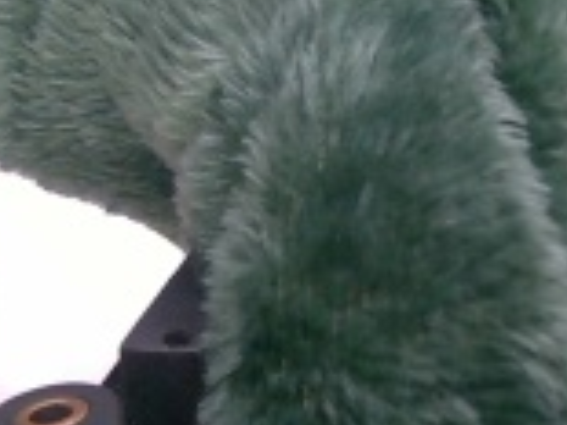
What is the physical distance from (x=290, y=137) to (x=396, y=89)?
0.41 inches

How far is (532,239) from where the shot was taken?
6.3 cm

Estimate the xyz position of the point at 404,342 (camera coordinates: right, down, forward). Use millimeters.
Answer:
(10, 11, 65)

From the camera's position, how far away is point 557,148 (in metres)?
0.065

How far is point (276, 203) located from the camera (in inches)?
2.82

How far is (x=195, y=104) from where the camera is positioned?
0.265 feet

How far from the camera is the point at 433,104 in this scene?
6.8cm

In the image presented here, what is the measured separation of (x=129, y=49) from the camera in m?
0.087

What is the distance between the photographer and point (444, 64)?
69 millimetres

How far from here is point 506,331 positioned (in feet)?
0.205

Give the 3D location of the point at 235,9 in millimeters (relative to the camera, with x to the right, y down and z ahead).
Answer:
(-4, -20, 81)

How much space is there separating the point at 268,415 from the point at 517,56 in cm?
3.8

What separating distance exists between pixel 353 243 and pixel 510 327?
0.015m

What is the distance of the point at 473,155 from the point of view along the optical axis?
66mm

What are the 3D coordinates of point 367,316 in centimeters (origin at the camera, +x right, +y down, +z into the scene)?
(0.7, 0.9, 6.7)

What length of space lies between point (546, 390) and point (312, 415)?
0.064 ft
